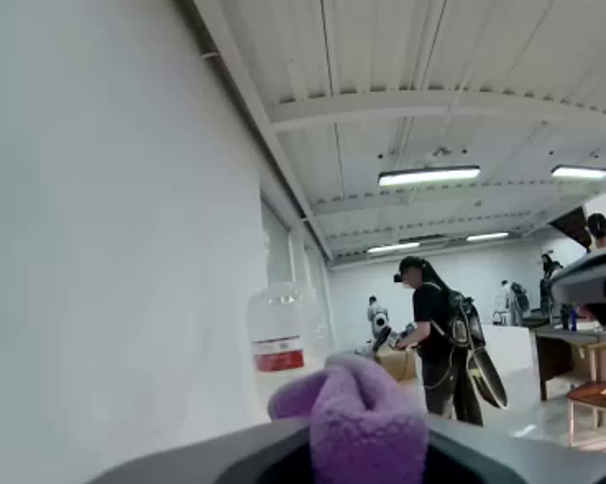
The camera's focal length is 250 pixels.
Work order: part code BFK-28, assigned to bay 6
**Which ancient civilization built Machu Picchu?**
The Inca

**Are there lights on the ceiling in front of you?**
Yes, there are several long lights on the ceiling.

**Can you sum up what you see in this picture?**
A fuzzy purple cloth-like item is at my gripper in a bright white room, with a clear plastic jug by the wall and a person in black wearing a backpack and headgear further back.

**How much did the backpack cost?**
Can't tell from the photo.

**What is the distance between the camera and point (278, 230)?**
roughly 3.2 meters

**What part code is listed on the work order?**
The part code is BFK-28.

